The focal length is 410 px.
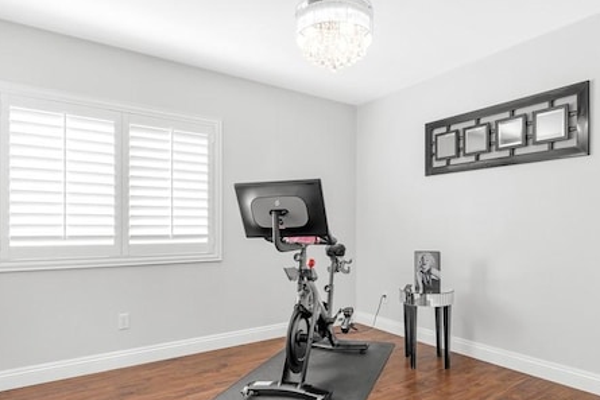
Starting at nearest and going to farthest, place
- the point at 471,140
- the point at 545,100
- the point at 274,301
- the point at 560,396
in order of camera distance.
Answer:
the point at 560,396, the point at 545,100, the point at 471,140, the point at 274,301

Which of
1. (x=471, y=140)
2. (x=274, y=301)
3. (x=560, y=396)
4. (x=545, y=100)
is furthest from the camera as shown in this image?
(x=274, y=301)

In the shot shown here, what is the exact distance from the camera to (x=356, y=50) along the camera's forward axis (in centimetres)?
243

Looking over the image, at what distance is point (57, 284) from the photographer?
3.20m

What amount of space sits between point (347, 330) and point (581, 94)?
2.78m

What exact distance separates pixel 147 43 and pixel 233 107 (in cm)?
93

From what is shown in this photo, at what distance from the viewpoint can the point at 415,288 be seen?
11.1ft

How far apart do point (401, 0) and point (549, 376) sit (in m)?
2.84

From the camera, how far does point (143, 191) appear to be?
11.7 feet

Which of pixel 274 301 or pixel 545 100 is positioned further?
pixel 274 301

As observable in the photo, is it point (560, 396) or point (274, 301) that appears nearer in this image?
point (560, 396)

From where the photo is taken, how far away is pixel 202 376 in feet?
10.3

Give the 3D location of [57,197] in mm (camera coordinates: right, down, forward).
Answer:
(-1760, -8, 3208)

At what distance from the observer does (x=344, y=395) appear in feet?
8.73

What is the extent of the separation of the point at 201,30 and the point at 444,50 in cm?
191

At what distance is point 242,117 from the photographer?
4151mm

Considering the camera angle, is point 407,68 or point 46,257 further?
point 407,68

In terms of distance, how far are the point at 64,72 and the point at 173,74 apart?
817 mm

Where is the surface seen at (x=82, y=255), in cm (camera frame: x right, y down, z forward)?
(-164, 43, 329)

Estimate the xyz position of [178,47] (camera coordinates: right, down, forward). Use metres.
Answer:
(-0.96, -1.21, 3.51)

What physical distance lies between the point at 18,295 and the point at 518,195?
3.79 meters

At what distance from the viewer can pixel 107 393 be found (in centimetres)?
286

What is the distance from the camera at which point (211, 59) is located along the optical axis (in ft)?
12.3
